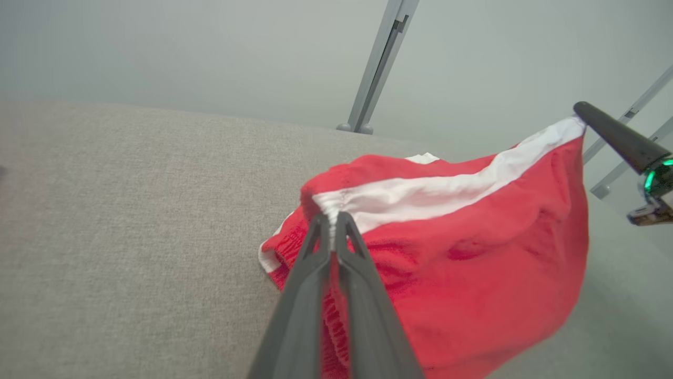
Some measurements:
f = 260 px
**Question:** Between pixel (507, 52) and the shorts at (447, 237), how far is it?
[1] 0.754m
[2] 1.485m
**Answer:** 1

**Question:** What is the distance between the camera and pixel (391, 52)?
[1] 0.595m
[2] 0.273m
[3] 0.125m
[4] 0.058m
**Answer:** 1

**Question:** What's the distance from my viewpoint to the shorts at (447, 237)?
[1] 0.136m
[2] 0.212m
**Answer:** 1

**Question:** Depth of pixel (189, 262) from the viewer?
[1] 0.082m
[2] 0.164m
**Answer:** 2

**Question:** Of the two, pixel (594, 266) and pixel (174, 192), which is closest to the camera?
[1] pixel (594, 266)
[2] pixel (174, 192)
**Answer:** 2

